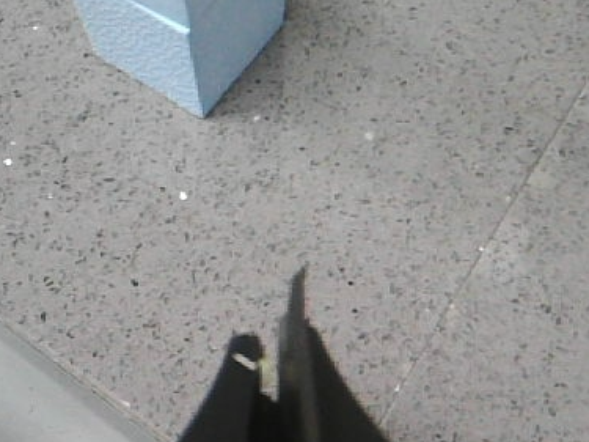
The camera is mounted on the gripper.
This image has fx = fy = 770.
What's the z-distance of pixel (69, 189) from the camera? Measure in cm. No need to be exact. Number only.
31
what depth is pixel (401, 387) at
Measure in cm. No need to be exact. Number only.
28
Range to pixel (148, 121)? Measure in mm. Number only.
318
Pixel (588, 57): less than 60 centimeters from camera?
Yes.
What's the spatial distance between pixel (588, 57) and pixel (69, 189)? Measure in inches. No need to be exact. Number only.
9
